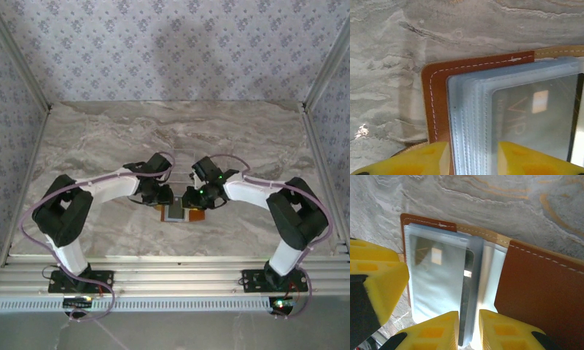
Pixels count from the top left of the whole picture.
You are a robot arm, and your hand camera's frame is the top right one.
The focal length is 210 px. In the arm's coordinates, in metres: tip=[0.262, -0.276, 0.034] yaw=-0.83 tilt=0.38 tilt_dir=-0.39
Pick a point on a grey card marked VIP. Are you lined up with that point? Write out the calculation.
Grey card marked VIP: at (537, 111)
Where the gripper would land: (469, 147)
Error right in the image ≈ 0.034 m
Error up in the image ≈ 0.014 m
Image right, in the arm's axes = (cos(yaw), sin(yaw)) = (cos(-0.83), sin(-0.83)) = (0.675, -0.738)
Image up, in the arm's axes = (-sin(yaw), cos(yaw)) = (0.738, 0.675)
Move = error right * image right + error up * image up = 0.034 * (0.675, -0.738) + 0.014 * (0.738, 0.675) = (0.033, -0.016) m
Target = tip + move = (0.262, -0.276) + (0.033, -0.016) = (0.295, -0.292) m
Length of the move = sqrt(0.033^2 + (-0.016)^2) = 0.037 m
Lined up (within 0.02 m)? 0.037 >= 0.02, so no
